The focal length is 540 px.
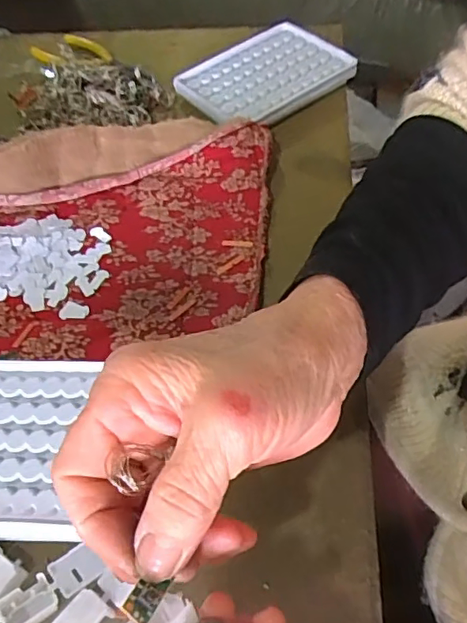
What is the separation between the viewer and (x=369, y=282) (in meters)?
0.229

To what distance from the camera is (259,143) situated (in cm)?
42.5

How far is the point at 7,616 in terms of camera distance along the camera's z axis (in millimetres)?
246

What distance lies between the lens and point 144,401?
17.8 cm

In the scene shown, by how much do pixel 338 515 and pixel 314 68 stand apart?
381 millimetres

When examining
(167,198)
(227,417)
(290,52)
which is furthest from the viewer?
(290,52)

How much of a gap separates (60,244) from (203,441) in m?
0.261

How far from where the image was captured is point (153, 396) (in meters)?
0.179

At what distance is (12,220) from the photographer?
39.9cm

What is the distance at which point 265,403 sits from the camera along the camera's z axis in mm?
167

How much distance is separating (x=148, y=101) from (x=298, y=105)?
0.126 m

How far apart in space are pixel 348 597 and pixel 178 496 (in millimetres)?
139

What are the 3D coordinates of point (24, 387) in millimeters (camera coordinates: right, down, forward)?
(-114, 43, 295)

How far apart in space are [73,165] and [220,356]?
28.0 cm

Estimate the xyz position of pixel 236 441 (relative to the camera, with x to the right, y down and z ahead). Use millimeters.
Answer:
(1, 40, 163)

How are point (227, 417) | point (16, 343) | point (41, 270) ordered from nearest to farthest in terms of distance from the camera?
point (227, 417), point (16, 343), point (41, 270)

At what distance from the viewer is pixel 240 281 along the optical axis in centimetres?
36.1

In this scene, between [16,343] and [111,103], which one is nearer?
[16,343]

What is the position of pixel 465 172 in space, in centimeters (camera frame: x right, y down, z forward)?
(11.8, -6.9, 28.9)

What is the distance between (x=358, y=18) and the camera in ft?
4.372

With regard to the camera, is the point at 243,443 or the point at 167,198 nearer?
the point at 243,443

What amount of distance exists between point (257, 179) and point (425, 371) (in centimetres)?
18.5

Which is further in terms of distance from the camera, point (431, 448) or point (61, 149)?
point (61, 149)
